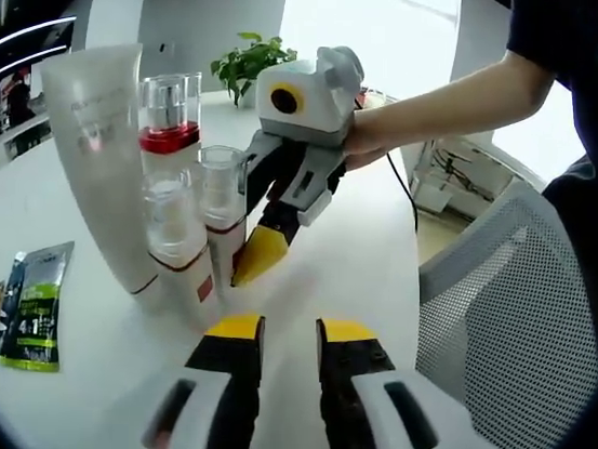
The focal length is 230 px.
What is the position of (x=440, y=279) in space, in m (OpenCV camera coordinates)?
(0.169, 0.067, 0.228)

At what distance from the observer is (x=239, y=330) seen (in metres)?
0.083

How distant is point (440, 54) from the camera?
1418 mm

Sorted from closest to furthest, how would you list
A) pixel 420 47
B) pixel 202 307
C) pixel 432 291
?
pixel 202 307, pixel 432 291, pixel 420 47

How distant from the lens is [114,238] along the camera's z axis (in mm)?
100

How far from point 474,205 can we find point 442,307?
232.8 centimetres

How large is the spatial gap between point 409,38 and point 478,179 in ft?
4.961

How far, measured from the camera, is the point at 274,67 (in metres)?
0.143

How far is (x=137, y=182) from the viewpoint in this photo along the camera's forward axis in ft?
0.349

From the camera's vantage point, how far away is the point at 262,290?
195mm

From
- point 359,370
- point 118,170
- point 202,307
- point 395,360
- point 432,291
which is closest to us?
point 359,370

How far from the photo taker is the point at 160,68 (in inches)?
85.06

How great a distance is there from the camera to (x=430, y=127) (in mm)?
182

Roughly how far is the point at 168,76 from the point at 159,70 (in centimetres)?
343.6

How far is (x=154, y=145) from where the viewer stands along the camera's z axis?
109 millimetres

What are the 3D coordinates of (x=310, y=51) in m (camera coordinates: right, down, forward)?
(0.144, -1.762, 1.843)

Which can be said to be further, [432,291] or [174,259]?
[432,291]

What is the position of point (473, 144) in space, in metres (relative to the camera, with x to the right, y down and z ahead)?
(1.677, -0.735, 1.607)

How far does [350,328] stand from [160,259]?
9.8 cm

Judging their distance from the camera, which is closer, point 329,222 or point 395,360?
point 395,360

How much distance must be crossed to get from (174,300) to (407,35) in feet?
8.345

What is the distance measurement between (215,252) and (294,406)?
11.9 centimetres

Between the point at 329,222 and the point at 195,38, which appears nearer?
the point at 329,222
